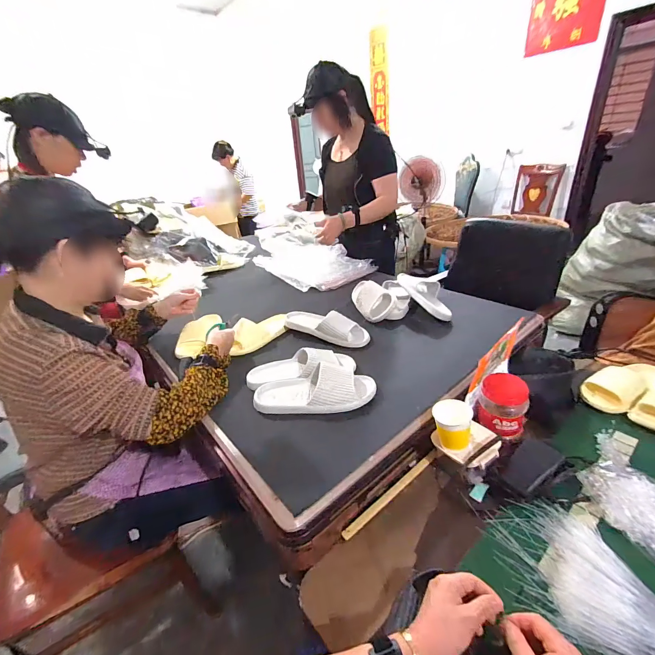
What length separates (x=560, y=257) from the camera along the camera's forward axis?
1404 millimetres

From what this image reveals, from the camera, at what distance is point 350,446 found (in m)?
0.674

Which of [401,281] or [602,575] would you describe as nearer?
[602,575]

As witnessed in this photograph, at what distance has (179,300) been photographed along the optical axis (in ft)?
3.413

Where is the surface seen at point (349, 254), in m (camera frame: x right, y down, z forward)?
(0.102, -0.333, 1.521)

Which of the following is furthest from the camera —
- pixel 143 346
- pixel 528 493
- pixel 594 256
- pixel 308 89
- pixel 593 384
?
pixel 594 256

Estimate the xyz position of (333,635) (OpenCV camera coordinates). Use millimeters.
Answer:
(9, 453, 487)

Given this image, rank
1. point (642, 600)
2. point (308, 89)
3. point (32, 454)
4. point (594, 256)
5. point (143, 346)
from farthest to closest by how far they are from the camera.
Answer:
point (594, 256)
point (308, 89)
point (143, 346)
point (32, 454)
point (642, 600)

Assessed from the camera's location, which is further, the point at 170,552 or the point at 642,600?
the point at 170,552

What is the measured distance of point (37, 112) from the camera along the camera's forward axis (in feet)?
3.581

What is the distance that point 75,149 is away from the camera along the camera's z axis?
114.7cm

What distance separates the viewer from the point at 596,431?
718 mm

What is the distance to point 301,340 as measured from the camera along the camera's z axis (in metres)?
0.999

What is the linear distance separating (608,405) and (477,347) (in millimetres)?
316

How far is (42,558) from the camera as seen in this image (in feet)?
3.256

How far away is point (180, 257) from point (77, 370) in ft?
3.818

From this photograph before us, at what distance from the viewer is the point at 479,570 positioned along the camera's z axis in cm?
52.3

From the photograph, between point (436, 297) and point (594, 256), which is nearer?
point (436, 297)

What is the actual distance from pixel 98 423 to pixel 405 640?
61.5 cm

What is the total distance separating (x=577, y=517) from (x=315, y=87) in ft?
4.989

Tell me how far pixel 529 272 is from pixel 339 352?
1.044 meters

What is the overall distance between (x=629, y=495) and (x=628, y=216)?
190.2 cm

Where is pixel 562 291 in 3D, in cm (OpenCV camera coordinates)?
(162.6, -25.1, 230.0)
